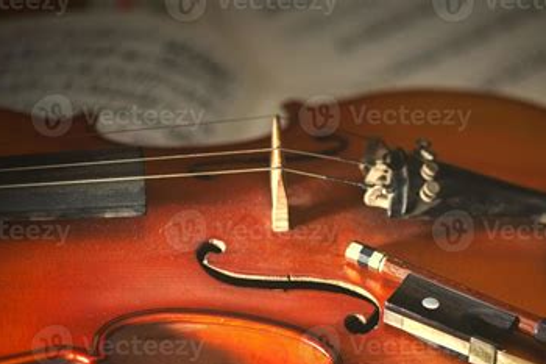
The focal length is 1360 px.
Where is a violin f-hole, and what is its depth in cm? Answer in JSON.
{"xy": [292, 283], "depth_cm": 48.0}
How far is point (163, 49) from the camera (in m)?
0.662
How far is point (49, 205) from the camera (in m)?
0.484
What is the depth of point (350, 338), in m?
0.462
